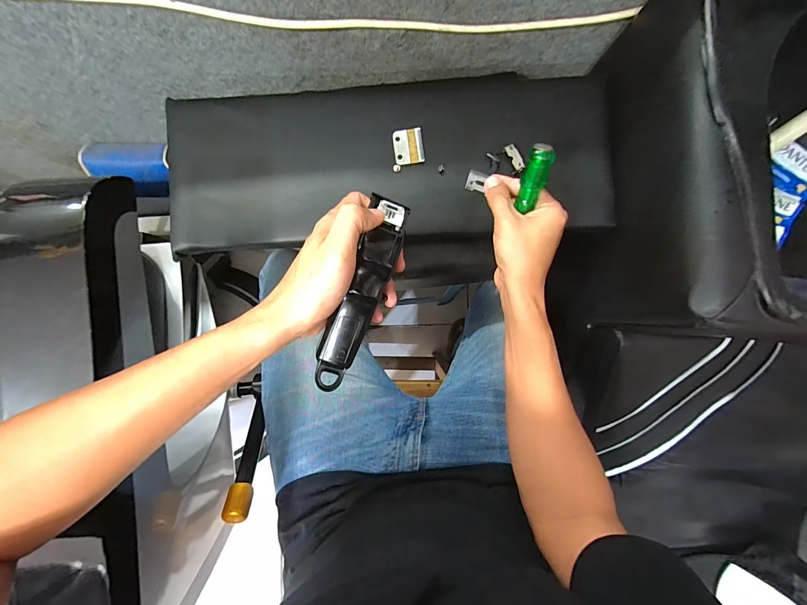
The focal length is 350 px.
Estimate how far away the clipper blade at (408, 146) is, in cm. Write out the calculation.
Endpoints: (405, 128), (410, 165)
Physical size ~ 4.9 cm
Apparent size = sqrt((410 - 405)**2 + (165 - 128)**2) = 37 px
Depth = focal length * physical size / apparent size = 350 * 4.9 / 37 = 46.4 cm
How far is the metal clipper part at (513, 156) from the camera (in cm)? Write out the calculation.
Endpoints: (507, 144), (522, 171)
Physical size ~ 4.0 cm
Apparent size = sqrt((522 - 507)**2 + (171 - 144)**2) = 31 px
Depth = focal length * physical size / apparent size = 350 * 4.0 / 31 = 45.2 cm
